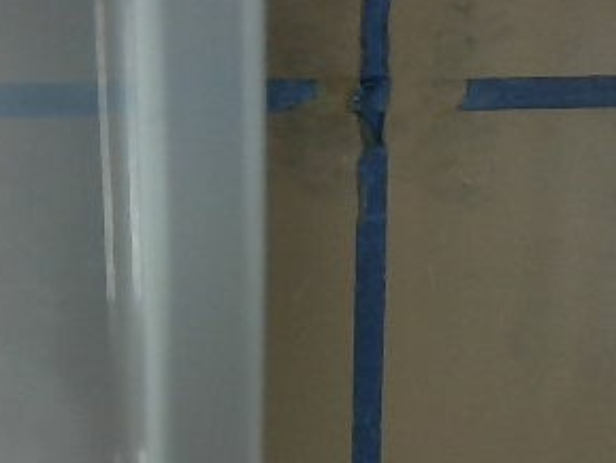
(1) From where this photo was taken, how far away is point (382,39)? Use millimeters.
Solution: 298 millimeters.
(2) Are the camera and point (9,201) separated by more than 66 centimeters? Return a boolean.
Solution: False
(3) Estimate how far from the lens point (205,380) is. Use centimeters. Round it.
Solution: It's about 33 centimeters away.
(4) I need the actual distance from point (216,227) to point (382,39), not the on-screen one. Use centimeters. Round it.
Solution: 8 centimeters or so.
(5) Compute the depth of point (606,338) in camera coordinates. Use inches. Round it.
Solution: Somewhere near 13 inches.
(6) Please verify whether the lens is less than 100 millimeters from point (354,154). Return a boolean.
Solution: False
